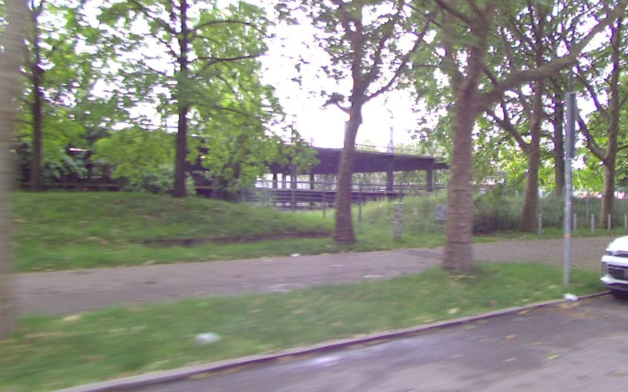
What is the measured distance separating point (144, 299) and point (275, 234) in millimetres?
10331

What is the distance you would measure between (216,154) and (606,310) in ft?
74.3

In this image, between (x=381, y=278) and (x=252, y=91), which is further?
(x=252, y=91)

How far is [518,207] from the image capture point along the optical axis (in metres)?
26.0

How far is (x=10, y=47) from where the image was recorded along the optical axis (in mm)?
5537

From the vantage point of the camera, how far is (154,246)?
1591 cm

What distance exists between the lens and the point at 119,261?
12453 millimetres

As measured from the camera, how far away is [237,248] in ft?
48.3

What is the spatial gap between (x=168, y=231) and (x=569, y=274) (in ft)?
34.2

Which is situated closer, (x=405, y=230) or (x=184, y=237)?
(x=184, y=237)

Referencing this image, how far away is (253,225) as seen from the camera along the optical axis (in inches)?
740

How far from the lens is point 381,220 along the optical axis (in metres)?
26.3

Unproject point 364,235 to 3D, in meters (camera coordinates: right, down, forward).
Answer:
(1.55, 1.18, 18.43)

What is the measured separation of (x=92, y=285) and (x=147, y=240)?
5.85m

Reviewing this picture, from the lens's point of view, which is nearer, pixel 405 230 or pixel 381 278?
pixel 381 278

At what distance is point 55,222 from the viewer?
629 inches

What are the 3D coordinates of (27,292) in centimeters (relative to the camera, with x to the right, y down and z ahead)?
(-442, 143, 924)

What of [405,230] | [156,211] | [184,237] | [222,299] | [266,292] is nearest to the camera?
[222,299]

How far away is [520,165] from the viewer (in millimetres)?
46636

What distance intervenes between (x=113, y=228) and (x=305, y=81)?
10.4 metres

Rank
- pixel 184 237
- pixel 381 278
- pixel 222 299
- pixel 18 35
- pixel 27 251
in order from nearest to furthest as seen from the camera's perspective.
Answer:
pixel 18 35 → pixel 222 299 → pixel 381 278 → pixel 27 251 → pixel 184 237

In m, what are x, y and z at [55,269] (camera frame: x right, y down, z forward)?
(-4.96, 1.36, 11.52)

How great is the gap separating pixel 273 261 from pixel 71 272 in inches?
167
